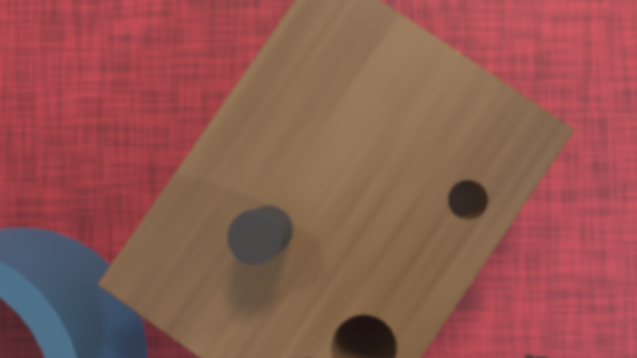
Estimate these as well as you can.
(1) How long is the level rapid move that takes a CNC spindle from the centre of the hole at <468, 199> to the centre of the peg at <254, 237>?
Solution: approx. 0.054 metres
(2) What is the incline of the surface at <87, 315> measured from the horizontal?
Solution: approx. 90°
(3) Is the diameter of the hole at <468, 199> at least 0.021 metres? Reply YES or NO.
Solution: NO
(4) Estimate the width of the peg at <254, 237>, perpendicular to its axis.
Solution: approx. 0.013 metres
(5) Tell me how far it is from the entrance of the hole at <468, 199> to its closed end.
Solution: approx. 0.015 metres
